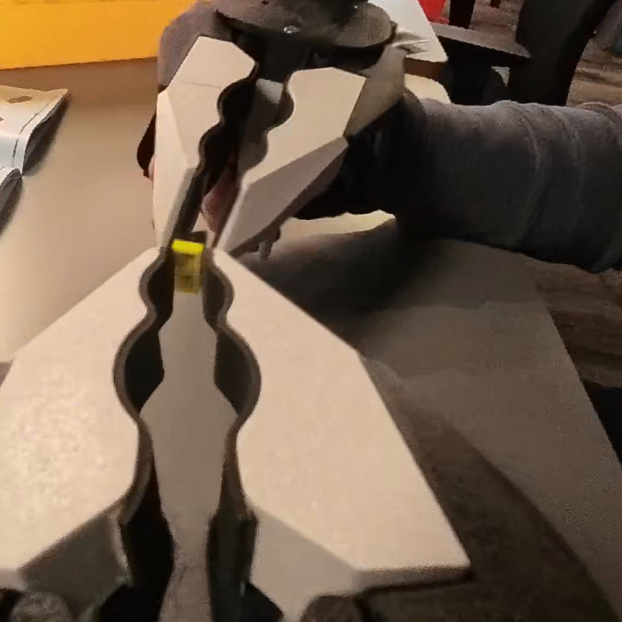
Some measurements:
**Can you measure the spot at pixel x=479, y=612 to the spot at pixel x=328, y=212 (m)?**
0.272

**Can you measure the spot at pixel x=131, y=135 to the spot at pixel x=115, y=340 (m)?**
0.338

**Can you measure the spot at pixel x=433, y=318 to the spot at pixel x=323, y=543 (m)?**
0.250

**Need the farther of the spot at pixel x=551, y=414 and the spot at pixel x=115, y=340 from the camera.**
spot at pixel x=551, y=414

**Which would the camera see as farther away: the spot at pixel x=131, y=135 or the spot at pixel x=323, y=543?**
spot at pixel x=131, y=135

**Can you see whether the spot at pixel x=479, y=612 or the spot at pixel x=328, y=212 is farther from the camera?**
spot at pixel x=328, y=212

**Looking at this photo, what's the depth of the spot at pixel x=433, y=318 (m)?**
0.311

